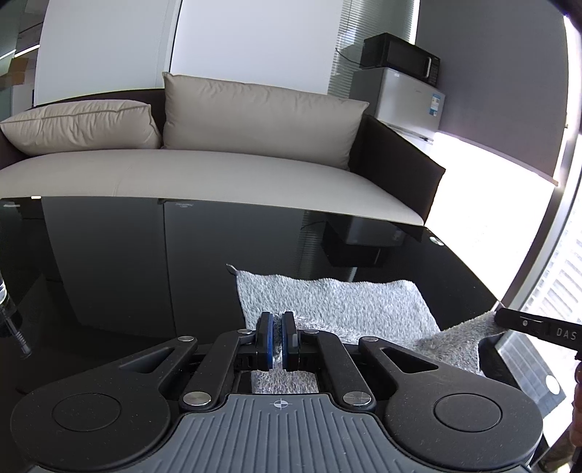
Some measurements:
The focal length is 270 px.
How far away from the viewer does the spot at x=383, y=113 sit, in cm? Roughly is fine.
133 cm.
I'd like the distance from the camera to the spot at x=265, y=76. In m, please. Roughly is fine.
1.29 m.
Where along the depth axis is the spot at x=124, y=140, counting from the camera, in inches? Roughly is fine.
40 in.
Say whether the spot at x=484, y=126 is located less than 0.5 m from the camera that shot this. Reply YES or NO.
NO.
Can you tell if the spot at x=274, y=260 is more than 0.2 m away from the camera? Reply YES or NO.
YES.
